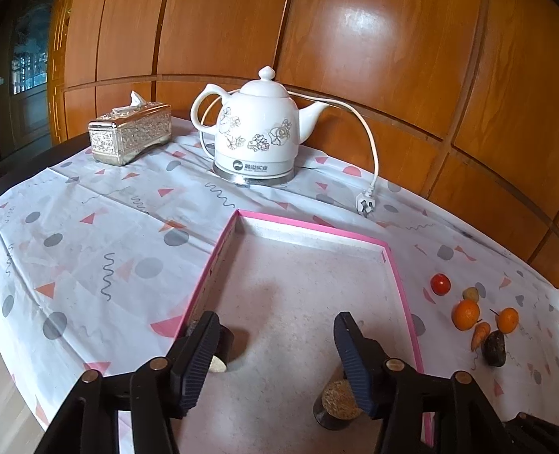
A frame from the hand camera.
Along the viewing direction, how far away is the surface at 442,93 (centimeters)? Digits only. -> 34.7
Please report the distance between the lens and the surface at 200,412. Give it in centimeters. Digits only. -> 12.5
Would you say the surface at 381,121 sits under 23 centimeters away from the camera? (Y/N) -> N
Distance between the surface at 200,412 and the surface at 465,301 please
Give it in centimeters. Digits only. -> 30.6
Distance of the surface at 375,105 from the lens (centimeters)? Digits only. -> 42.0
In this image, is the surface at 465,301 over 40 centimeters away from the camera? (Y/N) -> N
